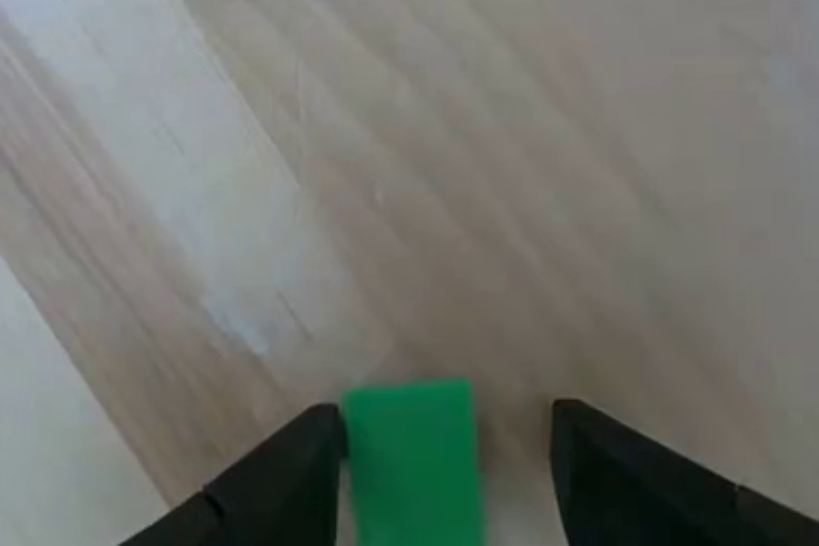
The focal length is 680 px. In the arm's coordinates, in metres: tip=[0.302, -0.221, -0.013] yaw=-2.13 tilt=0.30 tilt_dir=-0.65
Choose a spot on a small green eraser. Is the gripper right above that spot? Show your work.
Small green eraser: pixel (408, 421)
Going straight down, the gripper lands at: (437, 424)
Error right in the image ~ -0.006 m
Error up in the image ~ 0.004 m
Image right, in the arm's axes = (cos(yaw), sin(yaw)) = (cos(-2.13), sin(-2.13)) = (-0.531, -0.848)
Image up, in the arm's axes = (-sin(yaw), cos(yaw)) = (0.848, -0.531)
Move = error right * image right + error up * image up = -0.006 * (-0.531, -0.848) + 0.004 * (0.848, -0.531) = (0.007, 0.003) m
Goal = tip + move = (0.302, -0.221) + (0.007, 0.003) = (0.309, -0.218) m
Distance to move = sqrt(0.007**2 + 0.003**2) = 0.008 m
Lined up (within 0.02 m)? 0.008 < 0.02, so yes
